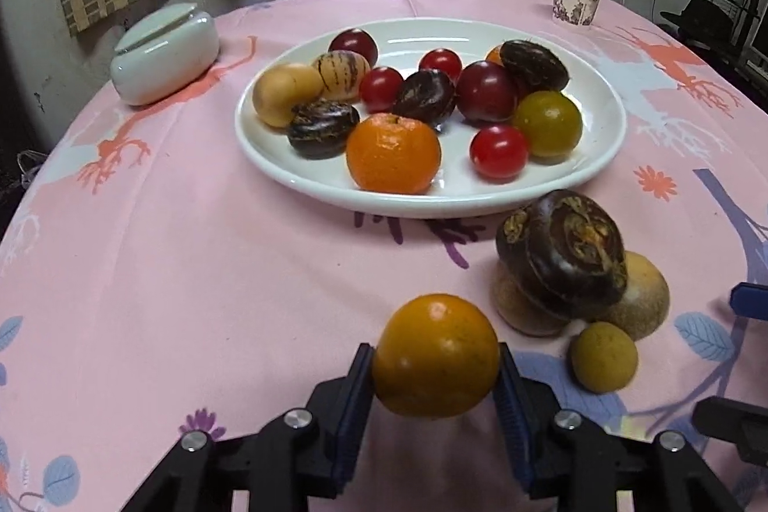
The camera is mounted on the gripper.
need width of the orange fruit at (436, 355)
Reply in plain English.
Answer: It's about 0.036 metres across.
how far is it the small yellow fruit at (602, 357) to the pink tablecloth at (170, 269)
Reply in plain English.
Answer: It comes to 0.210 metres.
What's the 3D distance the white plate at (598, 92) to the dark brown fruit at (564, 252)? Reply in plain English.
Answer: About 0.183 metres apart.
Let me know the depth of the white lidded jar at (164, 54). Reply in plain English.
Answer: The white lidded jar at (164, 54) sits about 0.239 metres away.
